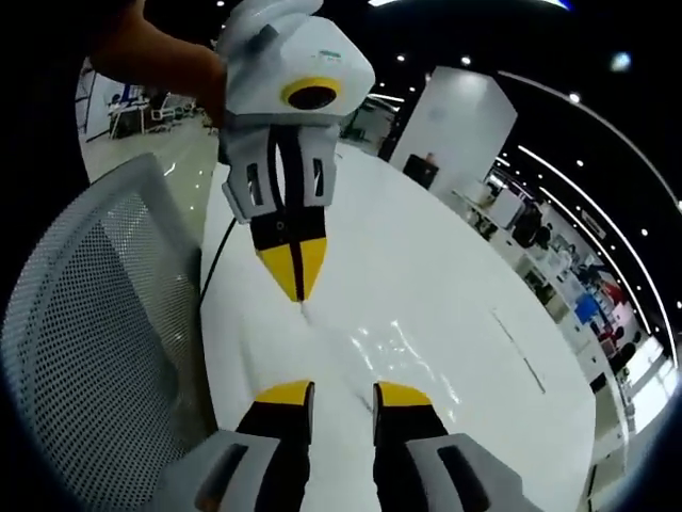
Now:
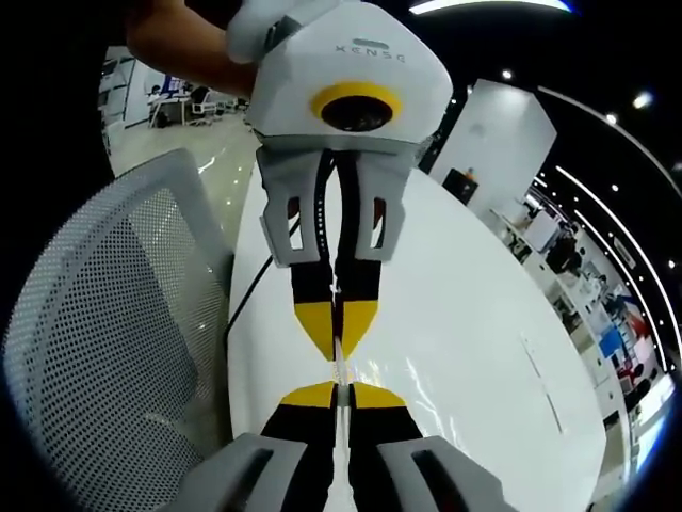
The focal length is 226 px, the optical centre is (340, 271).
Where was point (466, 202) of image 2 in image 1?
[427, 185]
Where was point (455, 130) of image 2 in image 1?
[413, 117]
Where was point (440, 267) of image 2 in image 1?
[401, 246]
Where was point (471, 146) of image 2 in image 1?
[429, 131]
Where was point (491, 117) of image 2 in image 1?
[449, 102]
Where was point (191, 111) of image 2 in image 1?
[150, 118]
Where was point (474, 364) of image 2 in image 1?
[444, 333]
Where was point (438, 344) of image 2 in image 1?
[404, 316]
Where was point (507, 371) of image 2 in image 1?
[479, 339]
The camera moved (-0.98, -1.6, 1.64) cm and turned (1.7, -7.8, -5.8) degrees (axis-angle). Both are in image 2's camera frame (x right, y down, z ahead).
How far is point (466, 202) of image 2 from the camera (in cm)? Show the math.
Match in image 1: (427, 185)
Lens distortion: too large to triangulate
Estimated depth ≈ 199.3 cm
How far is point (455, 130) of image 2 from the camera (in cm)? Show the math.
Match in image 1: (413, 117)
Lens distortion: too large to triangulate
Estimated depth ≈ 178.1 cm
